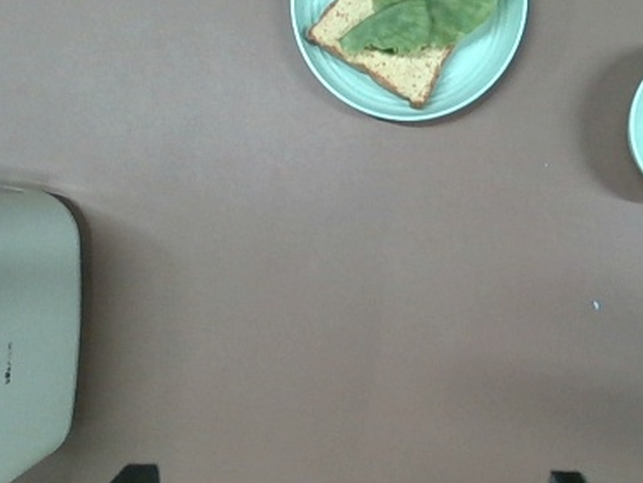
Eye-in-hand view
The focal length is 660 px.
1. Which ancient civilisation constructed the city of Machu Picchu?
Machu Picchu was constructed by the Inca civilisation.
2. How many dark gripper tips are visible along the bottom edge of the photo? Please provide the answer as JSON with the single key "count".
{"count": 2}
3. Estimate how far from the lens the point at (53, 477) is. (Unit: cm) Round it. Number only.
65
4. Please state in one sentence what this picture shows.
The picture shows a brown surface seen from above, with a slice of bread topped with a green leaf on a light teal plate and a rounded, pale green object at the left edge.
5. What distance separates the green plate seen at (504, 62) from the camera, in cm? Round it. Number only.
55
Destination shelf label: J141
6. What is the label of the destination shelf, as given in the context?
The destination shelf label is J141.
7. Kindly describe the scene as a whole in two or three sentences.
A largely empty brown surface is viewed from above, with a light teal plate holding bread and a leafy green at the top. A pale grey-green object with rounded corners enters from the left, and part of another light teal item is visible at the right edge. Two dark gripper tips appear along the bottom edge.
